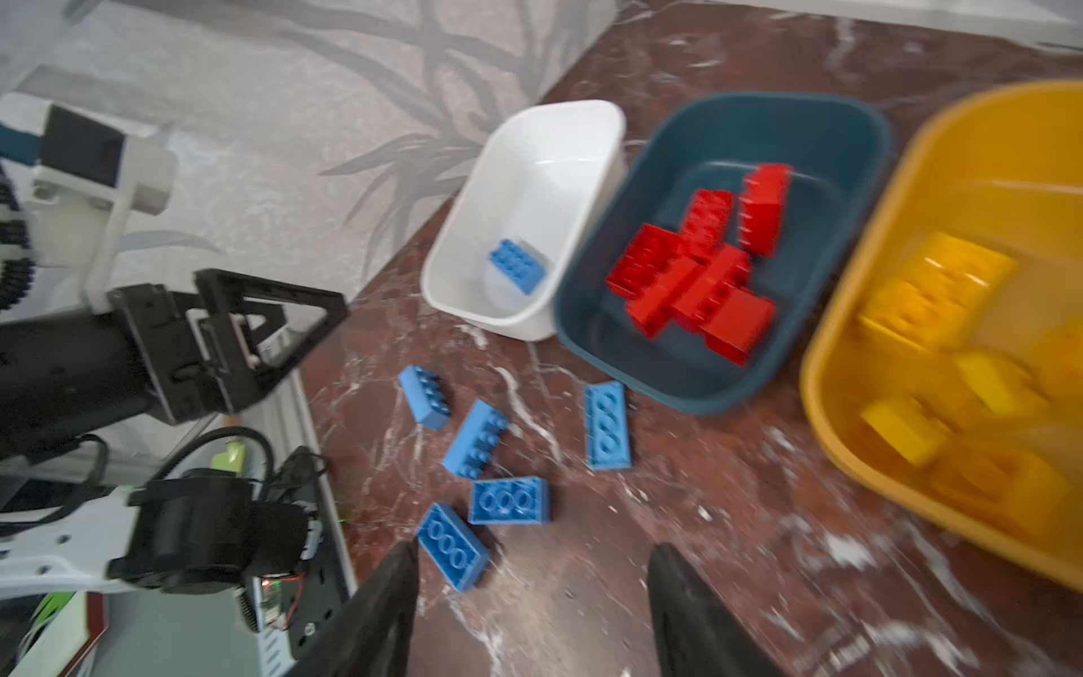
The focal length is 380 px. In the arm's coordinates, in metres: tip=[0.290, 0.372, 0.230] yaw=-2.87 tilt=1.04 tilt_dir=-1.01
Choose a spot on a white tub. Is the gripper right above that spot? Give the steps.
White tub: at (547, 175)
Where the gripper would land: (662, 562)
Offset right in the image ~ -0.065 m
Offset up in the image ~ 0.393 m
Image right, in the arm's axes = (cos(yaw), sin(yaw)) = (cos(-2.87), sin(-2.87)) = (-0.963, -0.268)
Image up, in the arm's axes = (-sin(yaw), cos(yaw)) = (0.268, -0.963)
Move = offset right * image right + offset up * image up = -0.065 * (-0.963, -0.268) + 0.393 * (0.268, -0.963) = (0.168, -0.361) m
New position = tip + move = (0.290, 0.372) + (0.168, -0.361) = (0.458, 0.011) m
Distance to move = sqrt(0.168**2 + (-0.361)**2) = 0.398 m
Lined up (within 0.02 m)? 0.398 >= 0.02, so no
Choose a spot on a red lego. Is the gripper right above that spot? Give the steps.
Red lego: at (648, 311)
Where the gripper would land: (662, 562)
Offset right in the image ~ 0.024 m (as if seen from straight overhead; perspective puts the point's pixel left of the landing spot)
Offset up in the image ~ 0.166 m
Image right, in the arm's axes = (cos(yaw), sin(yaw)) = (cos(-2.87), sin(-2.87)) = (-0.963, -0.268)
Image up, in the arm's axes = (-sin(yaw), cos(yaw)) = (0.268, -0.963)
Move = offset right * image right + offset up * image up = 0.024 * (-0.963, -0.268) + 0.166 * (0.268, -0.963) = (0.021, -0.166) m
New position = tip + move = (0.290, 0.372) + (0.021, -0.166) = (0.311, 0.206) m
Distance to move = sqrt(0.021**2 + (-0.166)**2) = 0.167 m
Lined up (within 0.02 m)? 0.167 >= 0.02, so no
